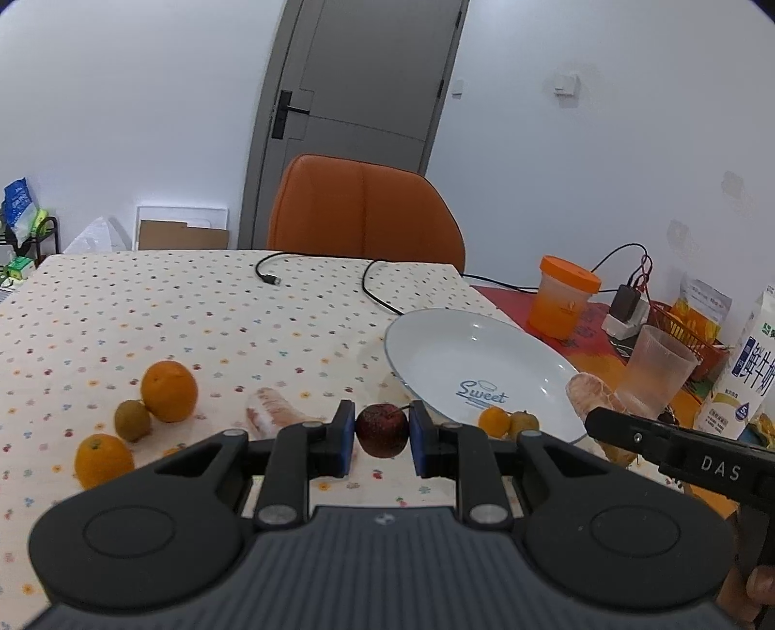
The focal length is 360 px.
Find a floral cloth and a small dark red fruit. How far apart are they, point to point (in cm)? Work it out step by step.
Floral cloth: pixel (87, 324), depth ≈ 26.2 cm
Small dark red fruit: pixel (380, 425), depth ≈ 13.1 cm
Offset across the image ≈ 29.1 cm
Depth offset = 26.2 − 13.1 = 13.1 cm
Straight-line distance = √(offset across the image² + depth offset²) = √(29.1² + 13.1²) = 31.9 cm
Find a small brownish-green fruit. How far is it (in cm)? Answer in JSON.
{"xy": [133, 418], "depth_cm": 17.9}
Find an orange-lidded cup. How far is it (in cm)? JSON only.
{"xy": [566, 290], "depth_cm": 46.7}
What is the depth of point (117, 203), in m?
1.257
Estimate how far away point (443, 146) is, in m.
1.587
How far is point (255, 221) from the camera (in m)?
1.560
